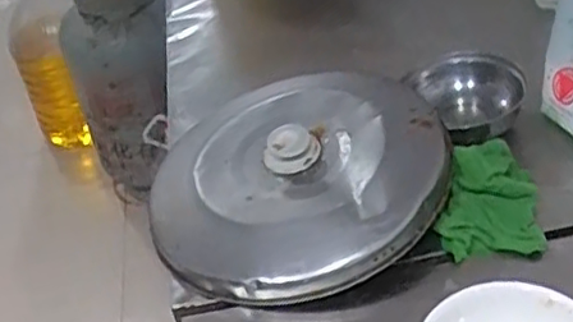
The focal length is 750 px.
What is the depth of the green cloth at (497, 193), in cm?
77.0
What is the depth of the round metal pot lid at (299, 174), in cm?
77.6
